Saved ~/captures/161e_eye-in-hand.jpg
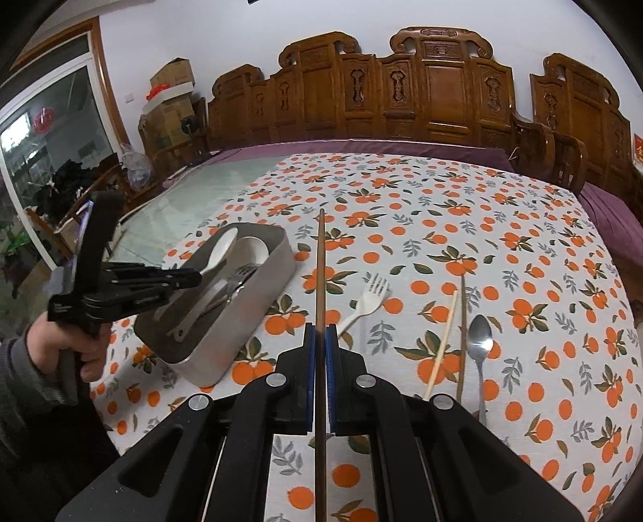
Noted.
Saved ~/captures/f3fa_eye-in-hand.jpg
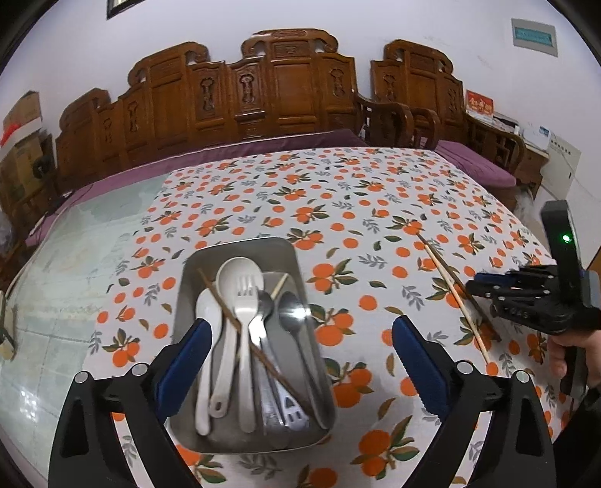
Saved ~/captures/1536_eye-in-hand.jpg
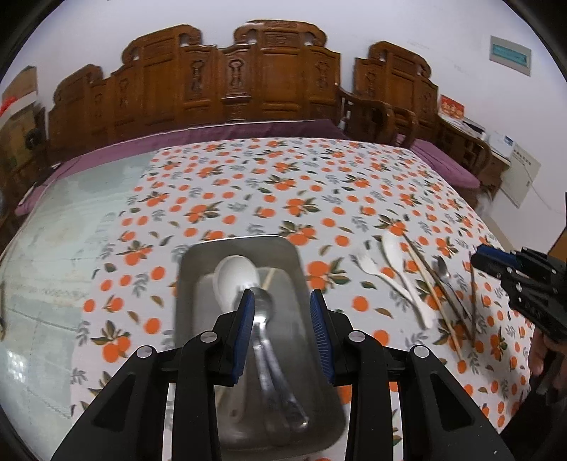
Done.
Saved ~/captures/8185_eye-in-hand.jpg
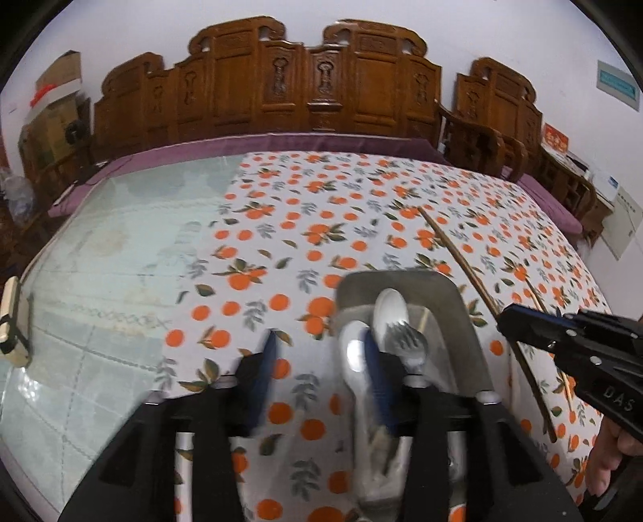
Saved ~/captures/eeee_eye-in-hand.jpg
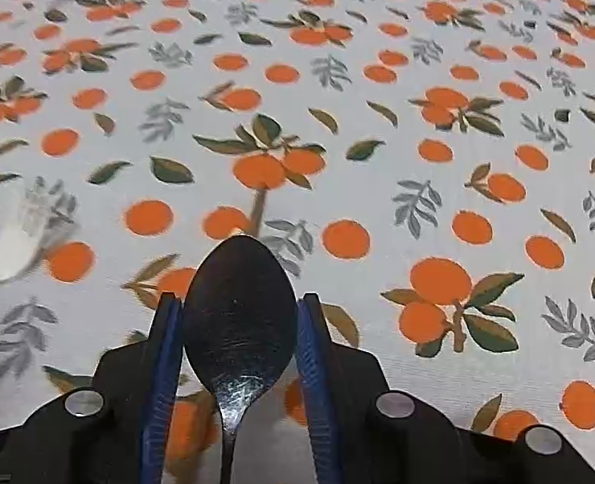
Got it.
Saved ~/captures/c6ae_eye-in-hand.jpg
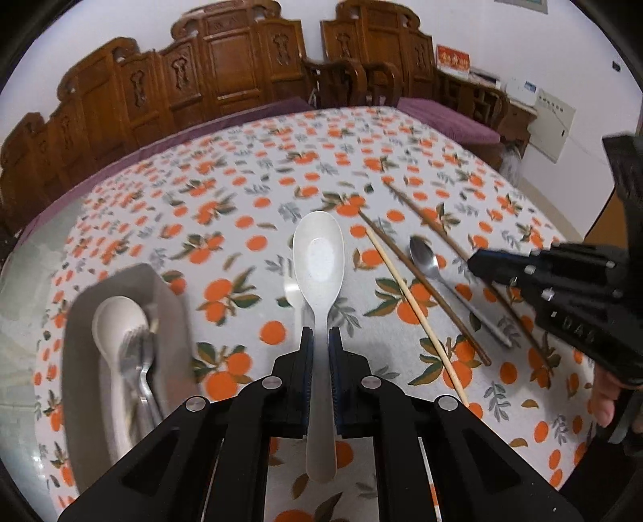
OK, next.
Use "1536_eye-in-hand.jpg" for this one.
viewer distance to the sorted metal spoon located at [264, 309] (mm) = 216
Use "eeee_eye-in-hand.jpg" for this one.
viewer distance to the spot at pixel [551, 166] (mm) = 257
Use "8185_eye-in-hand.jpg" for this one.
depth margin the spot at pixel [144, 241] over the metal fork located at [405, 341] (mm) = 121
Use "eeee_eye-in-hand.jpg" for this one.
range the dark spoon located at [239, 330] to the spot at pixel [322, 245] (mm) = 104
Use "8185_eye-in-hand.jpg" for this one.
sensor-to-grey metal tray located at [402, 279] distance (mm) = 231
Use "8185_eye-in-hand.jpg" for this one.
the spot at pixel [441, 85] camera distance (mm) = 915
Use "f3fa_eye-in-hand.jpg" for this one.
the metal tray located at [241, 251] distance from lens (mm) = 262
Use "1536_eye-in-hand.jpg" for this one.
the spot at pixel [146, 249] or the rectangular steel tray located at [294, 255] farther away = spot at pixel [146, 249]
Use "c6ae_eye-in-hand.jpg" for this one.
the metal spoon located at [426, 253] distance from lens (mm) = 222
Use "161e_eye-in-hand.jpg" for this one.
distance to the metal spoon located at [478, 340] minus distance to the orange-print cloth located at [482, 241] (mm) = -106
